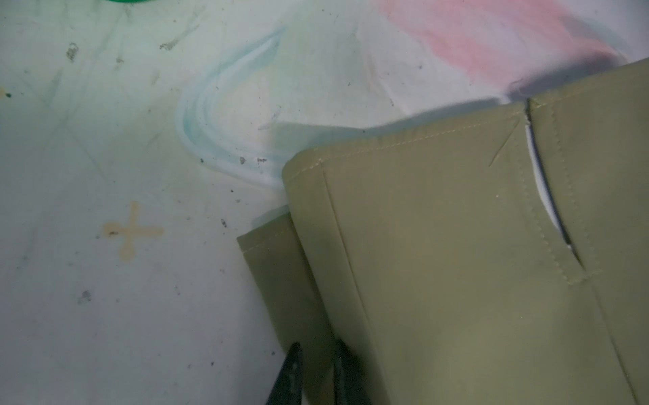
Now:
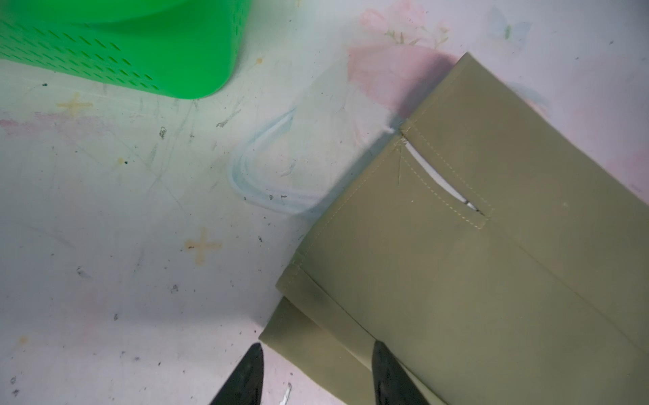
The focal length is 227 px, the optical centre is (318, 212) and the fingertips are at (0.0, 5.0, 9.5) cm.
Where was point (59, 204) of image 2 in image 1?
out of view
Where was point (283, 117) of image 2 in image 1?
[264, 42]
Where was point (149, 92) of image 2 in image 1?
out of view
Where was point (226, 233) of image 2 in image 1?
[171, 212]
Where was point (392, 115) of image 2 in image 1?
[423, 50]
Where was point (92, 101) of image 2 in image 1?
out of view
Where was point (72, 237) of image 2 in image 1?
out of view
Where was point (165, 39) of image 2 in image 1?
out of view
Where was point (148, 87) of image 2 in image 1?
out of view
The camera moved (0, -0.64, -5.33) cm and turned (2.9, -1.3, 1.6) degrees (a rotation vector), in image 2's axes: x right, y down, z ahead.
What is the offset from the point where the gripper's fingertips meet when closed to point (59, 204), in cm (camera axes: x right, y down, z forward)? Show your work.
In image 1: out of view, so can't triangulate
Depth ≈ 14.8 cm
Right of the camera = (x - centre x) × depth / focal length = (59 - 318) × 14.8 / 227 = -16.9 cm
Down from the camera = (y - centre y) × depth / focal length = (204 - 212) × 14.8 / 227 = -0.5 cm
Offset = (right, down, depth) - fingertips = (-16.9, -0.5, 14.8) - (0.0, 5.0, 9.5) = (-16.9, -5.5, 5.3) cm
Would closing now pinch that exact spot? no
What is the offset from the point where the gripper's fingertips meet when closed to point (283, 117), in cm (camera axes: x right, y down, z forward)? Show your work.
In image 1: (264, 42)
Lens distortion: small
Corrected for the turn = (264, 42) rotated by (-2.9, 1.3, -1.6) degrees = (267, 62)
Parallax in y = 62 - 117 = -55 px
Pixels from centre = 62 - 212 = -150 px
Depth = (focal length × move down - pixels from centre × move ahead) / parallax = (227 × (-0.64) - (-150) × (-5.33)) / (-55) = (-145.28 - 799.5) / (-55) = -944.78 / (-55) = 17.2 cm
Right of the camera ≈ -2.7 cm
Down from the camera ≈ -6.7 cm
Offset = (right, down, depth) - fingertips = (-2.7, -6.7, 17.2) - (0.0, 5.0, 9.5) = (-2.7, -11.7, 7.7) cm
Would closing now pinch that exact spot? no
